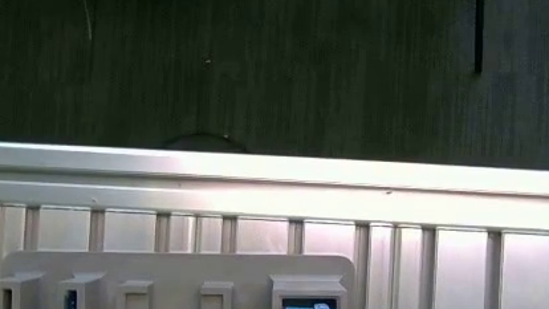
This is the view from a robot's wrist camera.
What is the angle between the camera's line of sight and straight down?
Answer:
7°.
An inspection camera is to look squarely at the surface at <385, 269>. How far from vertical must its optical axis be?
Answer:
0°.
